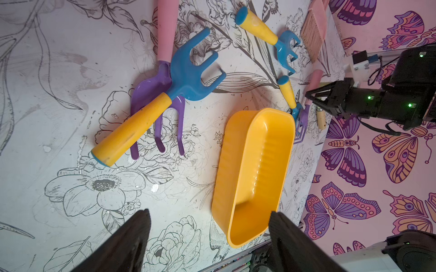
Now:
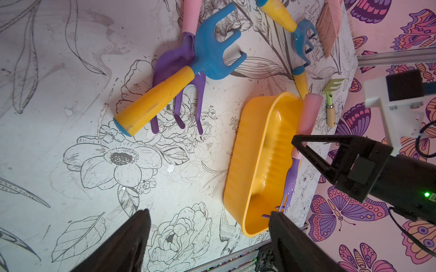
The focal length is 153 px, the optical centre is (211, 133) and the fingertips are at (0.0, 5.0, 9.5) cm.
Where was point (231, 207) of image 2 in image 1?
[218, 219]
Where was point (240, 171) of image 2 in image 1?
[225, 185]
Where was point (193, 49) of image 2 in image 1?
[170, 76]
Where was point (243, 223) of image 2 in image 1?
[228, 235]
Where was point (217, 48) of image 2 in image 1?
[194, 72]
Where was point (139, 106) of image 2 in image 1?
[116, 138]
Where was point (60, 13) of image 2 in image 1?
[32, 59]
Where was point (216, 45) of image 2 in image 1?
[193, 69]
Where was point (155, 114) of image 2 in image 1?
[134, 141]
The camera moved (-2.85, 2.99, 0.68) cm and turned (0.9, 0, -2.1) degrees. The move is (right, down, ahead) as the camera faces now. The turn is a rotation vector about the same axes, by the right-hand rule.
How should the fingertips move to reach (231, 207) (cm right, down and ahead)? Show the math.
Same point in image 1: (218, 219)
Lens distortion: small
With the camera's turn undone = (218, 219) rotated by (-0.9, 0, 2.1) degrees = (215, 222)
Disparity in x = 215 − 231 = -16 px
Pixels from centre = 215 − 211 = 4 px
Depth = (focal length × move right − pixels from centre × move ahead) ÷ disparity = (153 × (-2.85) − 4 × 0.68) ÷ (-16) = (-436.05 − 2.72) ÷ (-16) = -438.77 ÷ (-16) = 27.4 cm
Right of the camera ≈ 3.6 cm
Down from the camera ≈ 12.5 cm
Offset = (right, down, depth) − fingertips = (3.6, 12.5, 27.4) − (0.0, 5.0, 9.5) = (3.6, 7.5, 17.9) cm
Between the fingers? no
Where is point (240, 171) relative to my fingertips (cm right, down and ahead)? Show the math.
Same point in image 1: (225, 185)
Lens distortion: small
With the camera's turn undone = (225, 185) rotated by (-0.9, 0, 2.1) degrees = (223, 188)
Disparity in x = 223 − 240 = -17 px
Pixels from centre = 223 − 211 = 12 px
Depth = (focal length × move right − pixels from centre × move ahead) ÷ disparity = (153 × (-2.85) − 12 × 0.68) ÷ (-17) = (-436.05 − 8.16) ÷ (-17) = -444.21 ÷ (-17) = 26.1 cm
Right of the camera ≈ 5.1 cm
Down from the camera ≈ 6.1 cm
Offset = (right, down, depth) − fingertips = (5.1, 6.1, 26.1) − (0.0, 5.0, 9.5) = (5.1, 1.1, 16.6) cm
Between the fingers? no
